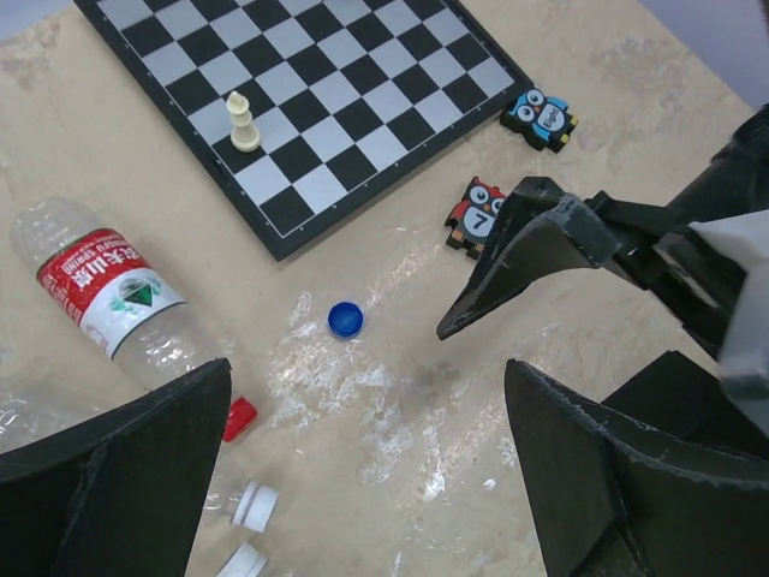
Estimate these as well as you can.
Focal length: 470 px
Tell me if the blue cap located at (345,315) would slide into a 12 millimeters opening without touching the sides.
No
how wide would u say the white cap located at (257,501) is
23 millimeters
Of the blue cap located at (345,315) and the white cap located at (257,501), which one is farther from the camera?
The blue cap
